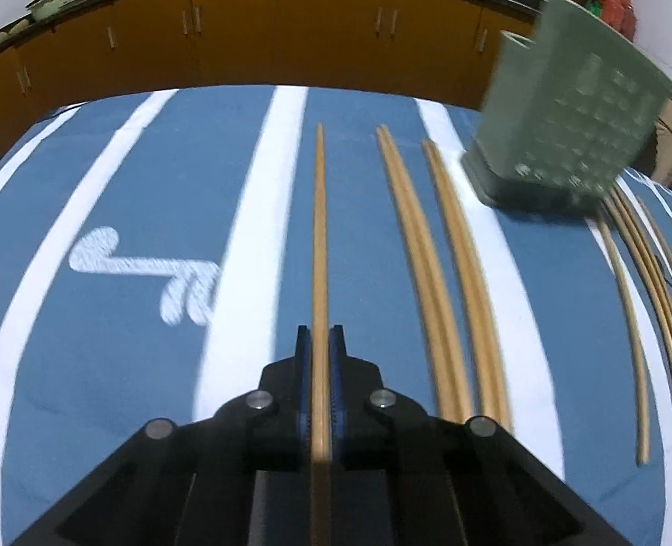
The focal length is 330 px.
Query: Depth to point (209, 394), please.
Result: Point (209, 394) sits about 4.5 inches away.
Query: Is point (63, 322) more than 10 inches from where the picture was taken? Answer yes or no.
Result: no
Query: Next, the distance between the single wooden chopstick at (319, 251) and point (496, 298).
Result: They're about 3.8 inches apart.
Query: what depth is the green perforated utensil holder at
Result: 5.6 inches.
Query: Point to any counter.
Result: (110, 336)
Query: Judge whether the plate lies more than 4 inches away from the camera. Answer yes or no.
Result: I don't see the plate anywhere in the frame.
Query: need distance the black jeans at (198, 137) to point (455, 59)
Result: I'd need a view that shows the black jeans, and this one doesn't.
